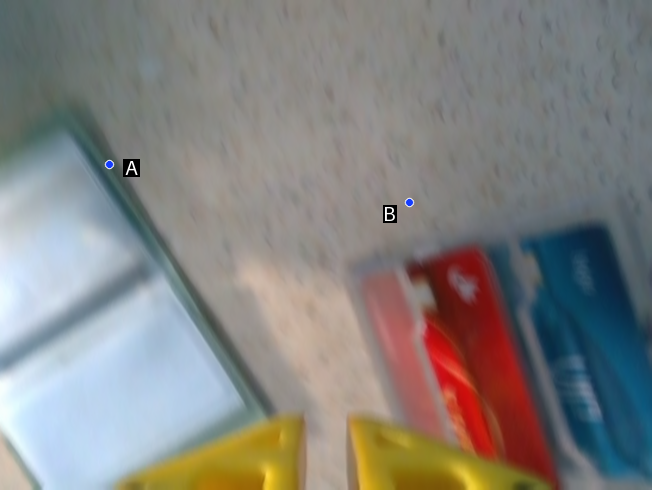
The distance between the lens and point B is 19.8 cm.
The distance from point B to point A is 12.8 cm.
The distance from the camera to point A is 19.8 cm.
